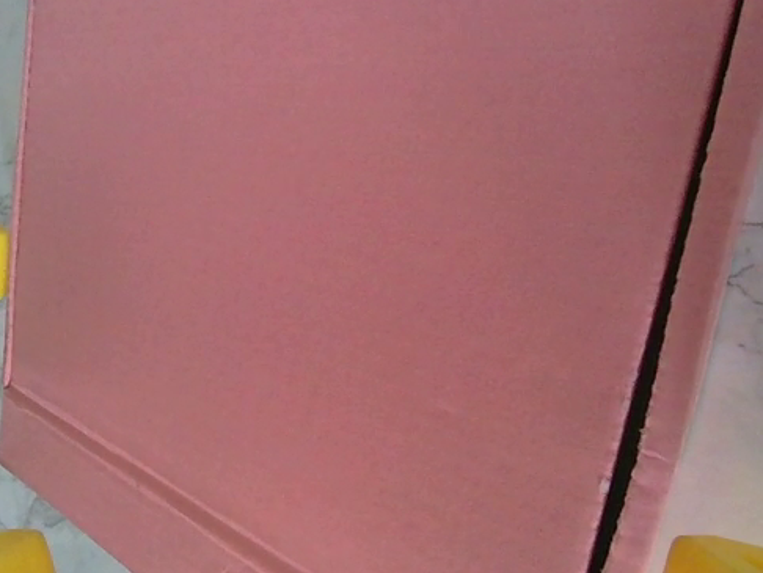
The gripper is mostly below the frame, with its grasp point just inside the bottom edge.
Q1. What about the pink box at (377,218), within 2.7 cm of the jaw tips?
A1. no

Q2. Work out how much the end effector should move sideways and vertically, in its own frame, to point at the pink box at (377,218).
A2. right: 0.3 cm, up: 4.4 cm

